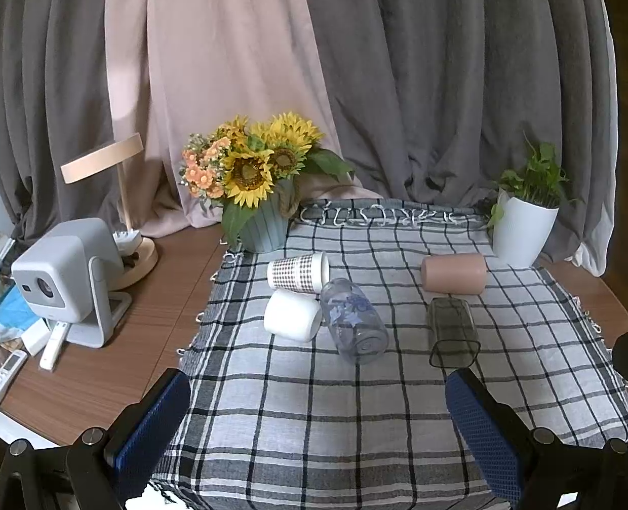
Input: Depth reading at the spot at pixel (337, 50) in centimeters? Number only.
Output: 54.1
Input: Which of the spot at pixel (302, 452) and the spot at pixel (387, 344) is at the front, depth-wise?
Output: spot at pixel (302, 452)
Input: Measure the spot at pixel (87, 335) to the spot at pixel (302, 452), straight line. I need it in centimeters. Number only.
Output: 41.3
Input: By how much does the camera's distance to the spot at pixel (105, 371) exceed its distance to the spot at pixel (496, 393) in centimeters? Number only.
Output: 5.4
